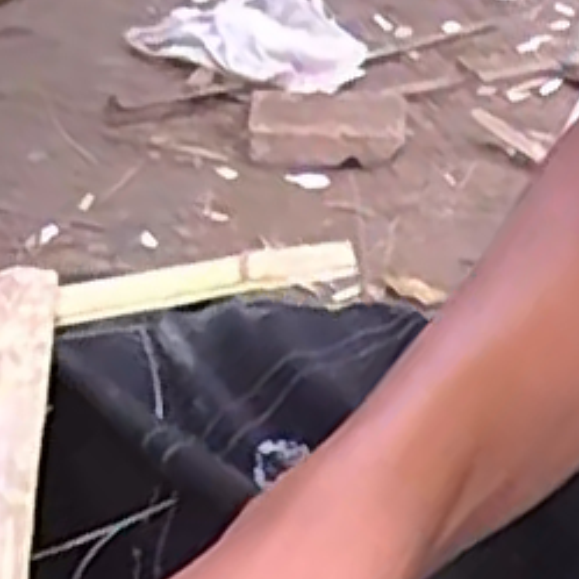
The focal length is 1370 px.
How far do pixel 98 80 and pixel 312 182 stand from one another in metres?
0.274

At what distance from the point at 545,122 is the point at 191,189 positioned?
377 mm

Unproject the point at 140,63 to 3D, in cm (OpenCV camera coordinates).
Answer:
(-15.8, -24.0, 151.1)

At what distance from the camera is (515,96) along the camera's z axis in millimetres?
1470

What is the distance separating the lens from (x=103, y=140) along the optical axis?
1389 mm

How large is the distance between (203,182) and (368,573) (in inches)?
43.33

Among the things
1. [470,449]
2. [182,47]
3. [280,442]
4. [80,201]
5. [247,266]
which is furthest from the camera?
[182,47]

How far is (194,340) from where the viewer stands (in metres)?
0.561

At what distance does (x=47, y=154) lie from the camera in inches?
53.75

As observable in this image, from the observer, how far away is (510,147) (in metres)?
1.393

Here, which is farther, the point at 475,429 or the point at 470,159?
the point at 470,159

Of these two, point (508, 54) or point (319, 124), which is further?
point (508, 54)

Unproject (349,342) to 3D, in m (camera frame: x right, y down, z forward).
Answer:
(0.024, 0.021, 0.544)

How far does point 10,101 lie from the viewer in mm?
1445

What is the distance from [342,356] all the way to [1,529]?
148mm

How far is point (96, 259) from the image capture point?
1.233 metres

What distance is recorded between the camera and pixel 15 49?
1.556 meters

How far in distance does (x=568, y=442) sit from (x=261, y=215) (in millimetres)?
977

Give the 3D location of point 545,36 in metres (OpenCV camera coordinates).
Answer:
(0.296, -0.292, 1.595)

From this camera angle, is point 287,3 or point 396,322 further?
point 287,3

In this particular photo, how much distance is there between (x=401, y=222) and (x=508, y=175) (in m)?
0.131

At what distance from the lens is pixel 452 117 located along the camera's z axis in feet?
4.751

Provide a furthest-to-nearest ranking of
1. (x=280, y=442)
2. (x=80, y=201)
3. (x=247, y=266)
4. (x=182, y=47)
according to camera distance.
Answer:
1. (x=182, y=47)
2. (x=80, y=201)
3. (x=247, y=266)
4. (x=280, y=442)
